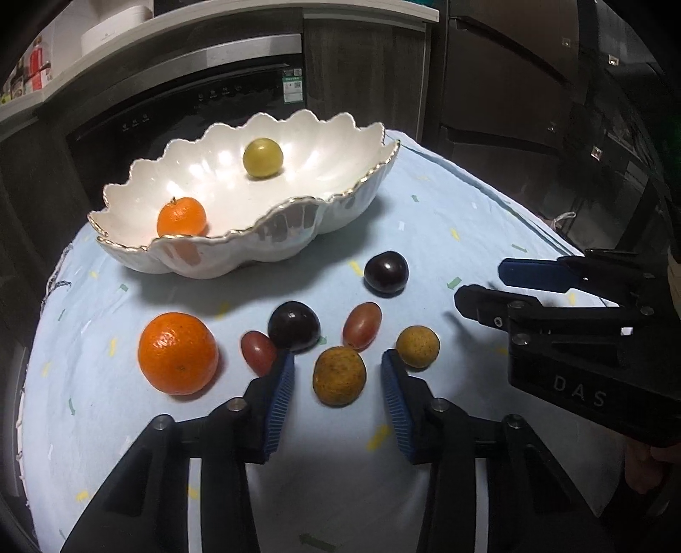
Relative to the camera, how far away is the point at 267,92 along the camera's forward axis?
0.43 m

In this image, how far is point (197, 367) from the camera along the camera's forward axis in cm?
10.9

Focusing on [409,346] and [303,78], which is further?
[303,78]

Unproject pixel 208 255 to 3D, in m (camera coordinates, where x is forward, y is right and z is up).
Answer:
(0.120, -0.065, 0.017)

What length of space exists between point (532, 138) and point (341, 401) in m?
1.01

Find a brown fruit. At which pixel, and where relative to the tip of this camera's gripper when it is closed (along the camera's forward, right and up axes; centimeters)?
[339, 375], offset (-2.4, 0.1, -0.2)

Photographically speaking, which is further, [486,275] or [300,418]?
[486,275]

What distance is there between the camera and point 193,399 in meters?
0.12

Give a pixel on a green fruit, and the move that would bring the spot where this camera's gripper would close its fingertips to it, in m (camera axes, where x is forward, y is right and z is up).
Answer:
(261,156), offset (0.118, -0.081, 0.178)

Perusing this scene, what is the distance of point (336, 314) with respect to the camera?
0.16m

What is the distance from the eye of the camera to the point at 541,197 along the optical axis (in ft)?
2.76

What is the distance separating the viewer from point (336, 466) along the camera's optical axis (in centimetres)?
9.7

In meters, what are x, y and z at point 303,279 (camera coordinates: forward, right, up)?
(0.176, -0.023, 0.007)

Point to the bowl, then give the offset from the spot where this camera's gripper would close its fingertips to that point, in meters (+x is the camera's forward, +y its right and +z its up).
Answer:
(272, 243), offset (0.000, -0.033, 0.059)

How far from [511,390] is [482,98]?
2.369 feet

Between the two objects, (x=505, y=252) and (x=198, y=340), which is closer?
(x=198, y=340)

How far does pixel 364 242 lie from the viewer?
200mm

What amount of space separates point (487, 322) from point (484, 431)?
61mm

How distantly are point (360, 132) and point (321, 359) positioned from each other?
237 mm

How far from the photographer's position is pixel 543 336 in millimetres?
66
